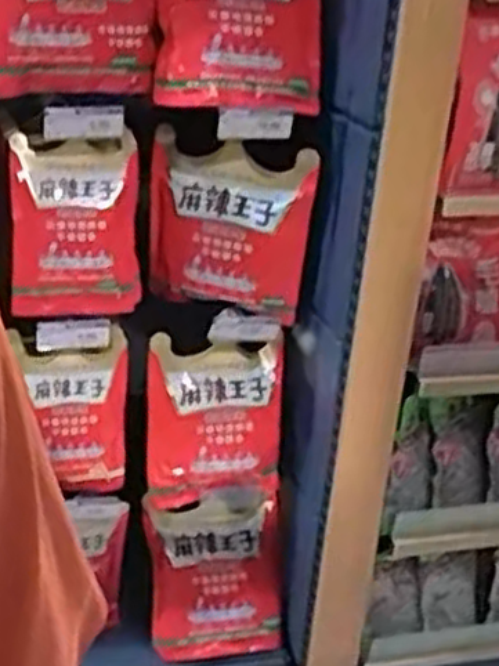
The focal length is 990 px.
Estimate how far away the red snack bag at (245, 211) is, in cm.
141.5
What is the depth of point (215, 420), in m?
1.517
